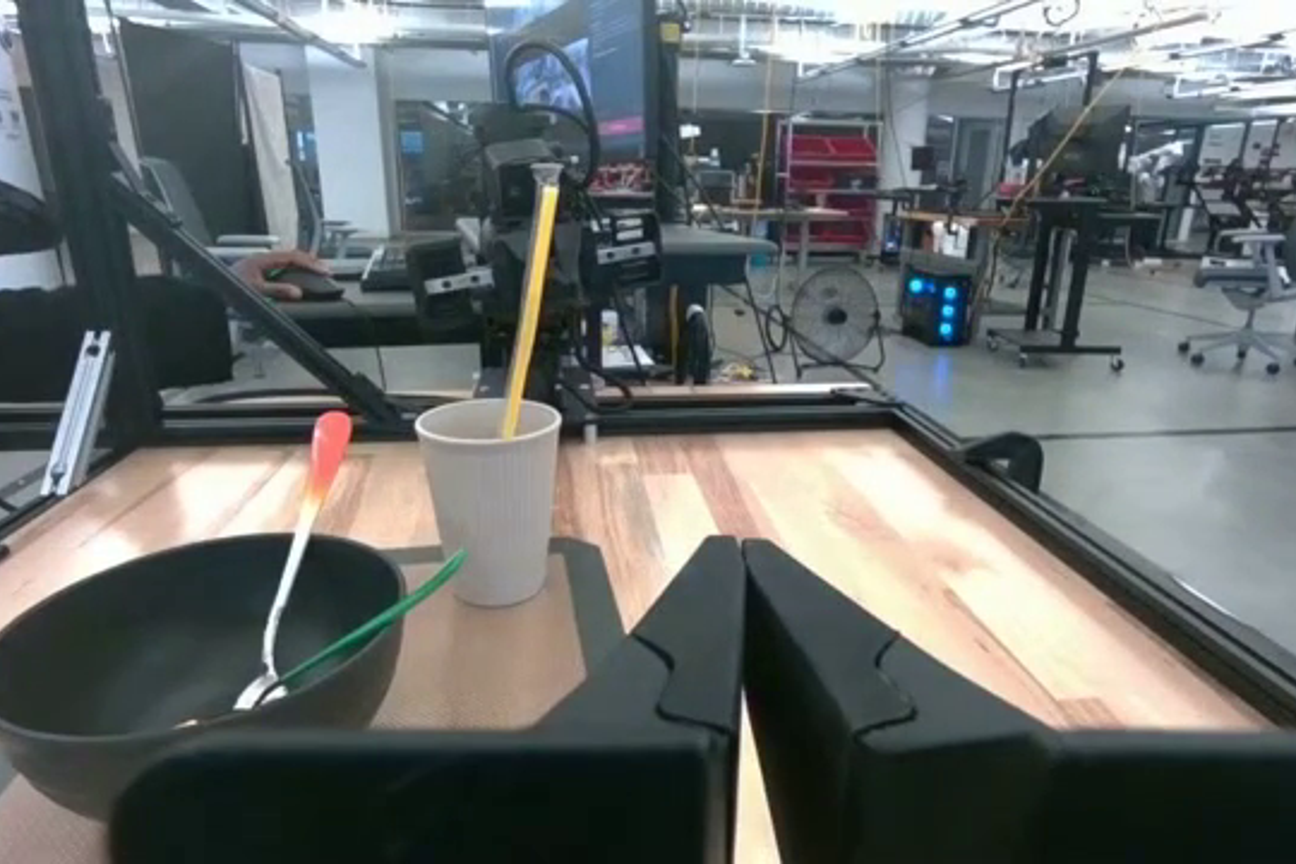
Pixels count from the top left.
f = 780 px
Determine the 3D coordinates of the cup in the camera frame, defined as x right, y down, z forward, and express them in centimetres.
-9.4, 2.0, 41.8

